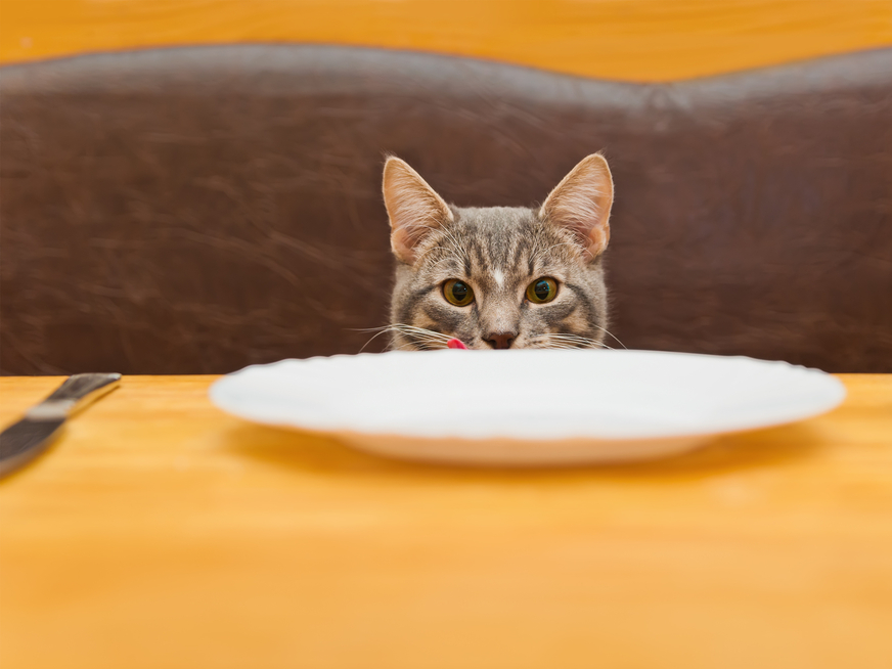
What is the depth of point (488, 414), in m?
0.63
